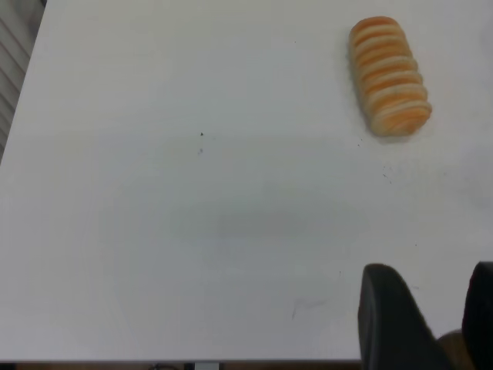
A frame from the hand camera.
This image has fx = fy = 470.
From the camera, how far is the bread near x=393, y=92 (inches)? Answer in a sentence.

The bread near x=393, y=92 has a depth from the camera of 18.7 in.

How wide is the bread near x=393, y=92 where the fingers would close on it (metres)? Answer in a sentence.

Width-wise, the bread near x=393, y=92 comes in at 0.062 m.

